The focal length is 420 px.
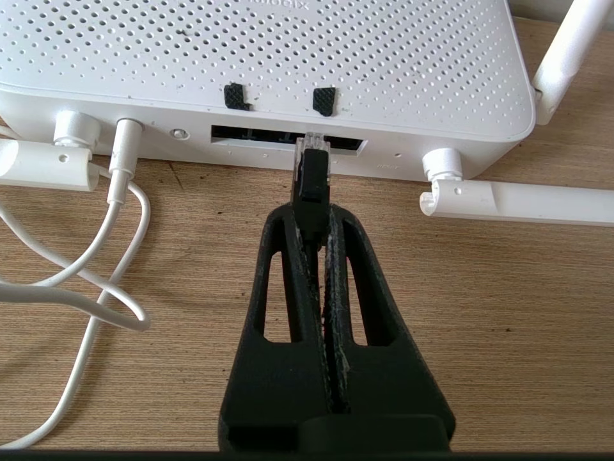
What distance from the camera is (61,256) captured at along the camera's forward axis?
0.130 metres

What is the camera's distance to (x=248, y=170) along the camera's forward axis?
0.535ft

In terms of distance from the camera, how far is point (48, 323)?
0.127 meters

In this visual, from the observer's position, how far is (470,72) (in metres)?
0.159

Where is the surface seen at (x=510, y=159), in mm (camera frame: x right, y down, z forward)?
(91, -32, 196)

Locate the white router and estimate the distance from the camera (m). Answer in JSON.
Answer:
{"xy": [249, 71], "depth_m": 0.137}

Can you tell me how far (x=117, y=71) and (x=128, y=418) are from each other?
108mm

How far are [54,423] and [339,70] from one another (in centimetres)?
14.4

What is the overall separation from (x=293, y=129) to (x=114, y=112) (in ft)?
0.189

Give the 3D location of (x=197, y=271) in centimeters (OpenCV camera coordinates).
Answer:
(-3.9, 1.5, 14.4)

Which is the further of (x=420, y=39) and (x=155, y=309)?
(x=420, y=39)

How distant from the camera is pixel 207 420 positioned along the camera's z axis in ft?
0.419

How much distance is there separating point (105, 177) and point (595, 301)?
7.84 inches

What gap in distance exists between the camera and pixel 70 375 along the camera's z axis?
4.85 inches

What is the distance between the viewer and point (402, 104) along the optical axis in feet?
0.481

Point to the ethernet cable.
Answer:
[310, 182]

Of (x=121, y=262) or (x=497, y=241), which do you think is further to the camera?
(x=497, y=241)

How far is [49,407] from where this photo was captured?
11.9 cm
